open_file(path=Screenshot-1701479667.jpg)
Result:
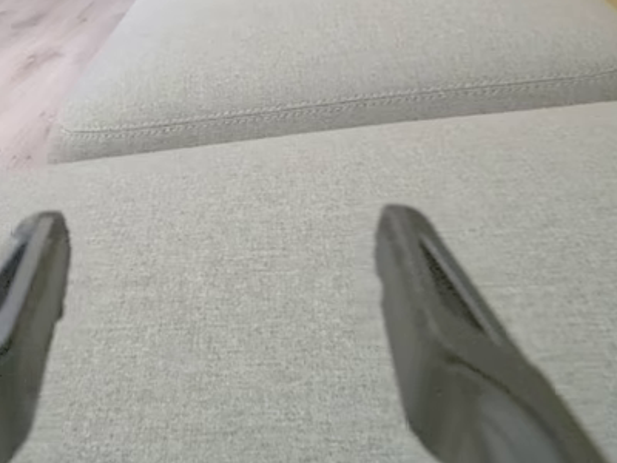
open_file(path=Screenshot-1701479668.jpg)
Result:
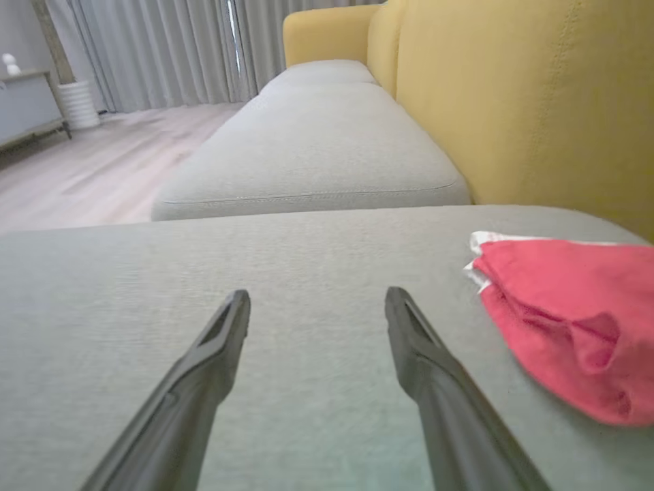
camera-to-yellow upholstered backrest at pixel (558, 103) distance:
44.2 cm.
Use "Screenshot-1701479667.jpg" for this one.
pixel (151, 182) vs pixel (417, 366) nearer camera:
Pixel (417, 366).
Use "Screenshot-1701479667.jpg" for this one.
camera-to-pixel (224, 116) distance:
62.8 cm.
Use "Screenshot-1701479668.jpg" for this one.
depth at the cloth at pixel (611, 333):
15.4 cm.
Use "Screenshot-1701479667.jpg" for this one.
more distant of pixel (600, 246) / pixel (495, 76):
Pixel (495, 76).
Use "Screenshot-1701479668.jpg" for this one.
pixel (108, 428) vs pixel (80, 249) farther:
Pixel (80, 249).
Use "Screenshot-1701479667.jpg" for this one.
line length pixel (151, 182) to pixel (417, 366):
35.1 cm.
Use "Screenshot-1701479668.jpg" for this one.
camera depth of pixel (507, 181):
52.5 cm.
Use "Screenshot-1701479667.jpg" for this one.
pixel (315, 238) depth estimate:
34.6 cm.
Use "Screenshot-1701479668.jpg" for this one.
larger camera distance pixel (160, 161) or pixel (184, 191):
Pixel (160, 161).
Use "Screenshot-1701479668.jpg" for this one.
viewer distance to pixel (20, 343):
21.6 cm.
